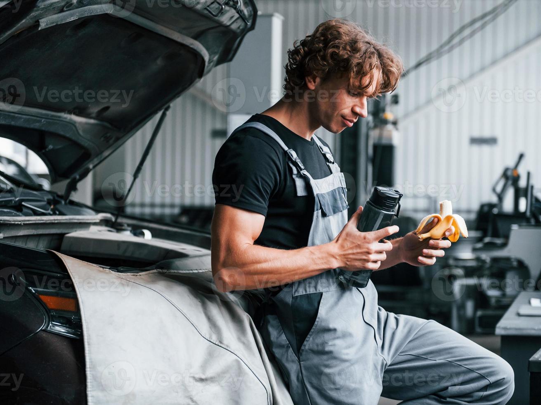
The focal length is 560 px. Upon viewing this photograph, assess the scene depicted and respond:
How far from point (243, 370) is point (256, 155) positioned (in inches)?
19.7

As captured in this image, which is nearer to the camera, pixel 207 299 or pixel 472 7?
pixel 207 299

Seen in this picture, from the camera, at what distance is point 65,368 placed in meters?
1.18

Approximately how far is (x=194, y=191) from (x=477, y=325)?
6.88 metres

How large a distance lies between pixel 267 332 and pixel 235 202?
371 mm

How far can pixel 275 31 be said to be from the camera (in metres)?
3.86

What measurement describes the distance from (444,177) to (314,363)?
8.62 meters

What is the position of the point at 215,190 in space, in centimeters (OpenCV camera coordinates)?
(-14, -3, 138)

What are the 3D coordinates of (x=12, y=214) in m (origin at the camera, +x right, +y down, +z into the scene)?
(-0.86, 0.04, 1.87)

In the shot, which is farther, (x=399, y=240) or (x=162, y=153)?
(x=162, y=153)

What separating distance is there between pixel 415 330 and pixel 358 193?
3.65 metres

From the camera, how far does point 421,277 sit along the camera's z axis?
5313mm

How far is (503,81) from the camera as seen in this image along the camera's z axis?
30.6 feet

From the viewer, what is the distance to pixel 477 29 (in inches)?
368

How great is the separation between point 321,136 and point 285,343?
7.89m

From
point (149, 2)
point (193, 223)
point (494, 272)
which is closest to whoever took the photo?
point (149, 2)

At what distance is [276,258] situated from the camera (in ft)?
4.16

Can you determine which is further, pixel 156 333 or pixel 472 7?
pixel 472 7

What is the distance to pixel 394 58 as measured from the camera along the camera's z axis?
1470 mm

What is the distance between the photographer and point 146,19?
1597mm

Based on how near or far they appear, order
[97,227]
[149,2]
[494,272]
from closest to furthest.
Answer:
[149,2]
[97,227]
[494,272]

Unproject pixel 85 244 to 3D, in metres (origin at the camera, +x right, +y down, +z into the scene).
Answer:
(-0.65, 0.15, 1.97)

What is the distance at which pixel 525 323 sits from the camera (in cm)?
204
